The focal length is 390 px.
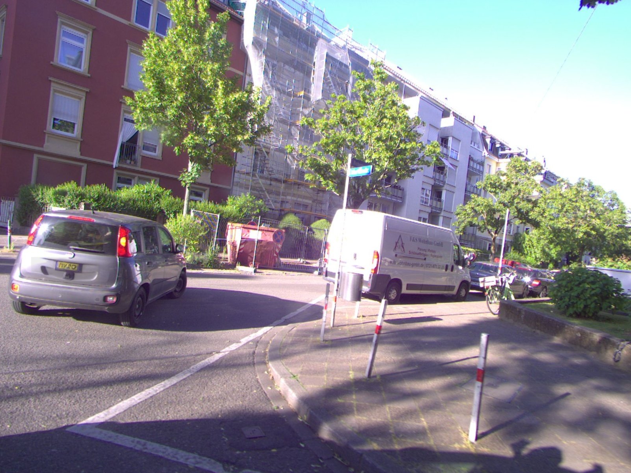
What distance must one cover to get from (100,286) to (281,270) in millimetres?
12445

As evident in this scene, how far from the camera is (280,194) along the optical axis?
1132 inches

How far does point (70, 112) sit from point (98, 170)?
2885 mm

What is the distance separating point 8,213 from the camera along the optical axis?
18434mm

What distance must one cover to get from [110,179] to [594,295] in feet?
72.6

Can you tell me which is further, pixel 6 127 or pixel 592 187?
pixel 592 187

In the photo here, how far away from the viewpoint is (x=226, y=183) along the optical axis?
26085 mm

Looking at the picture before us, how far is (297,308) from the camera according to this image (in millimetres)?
8940

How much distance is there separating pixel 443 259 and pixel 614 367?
6.53 metres

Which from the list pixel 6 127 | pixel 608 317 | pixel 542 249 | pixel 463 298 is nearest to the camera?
pixel 608 317

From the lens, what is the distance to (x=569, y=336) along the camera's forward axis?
7258 millimetres

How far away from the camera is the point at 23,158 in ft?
62.7

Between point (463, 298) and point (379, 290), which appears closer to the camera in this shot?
point (379, 290)

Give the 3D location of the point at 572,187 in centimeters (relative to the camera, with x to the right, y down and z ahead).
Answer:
(3134, -573, 4654)

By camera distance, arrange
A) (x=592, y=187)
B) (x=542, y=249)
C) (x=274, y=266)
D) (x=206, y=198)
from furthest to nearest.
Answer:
(x=592, y=187), (x=542, y=249), (x=206, y=198), (x=274, y=266)

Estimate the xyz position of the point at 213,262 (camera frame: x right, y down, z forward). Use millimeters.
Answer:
(-3779, 952, 14666)

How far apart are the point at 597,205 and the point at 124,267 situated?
61.6 metres

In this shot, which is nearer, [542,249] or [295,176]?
[295,176]

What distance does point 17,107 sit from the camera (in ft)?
61.9

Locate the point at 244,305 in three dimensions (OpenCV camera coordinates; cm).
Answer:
(-154, 145, 854)

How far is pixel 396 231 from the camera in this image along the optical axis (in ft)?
35.2

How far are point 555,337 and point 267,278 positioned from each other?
924cm

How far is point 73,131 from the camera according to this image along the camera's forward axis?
82.7 ft
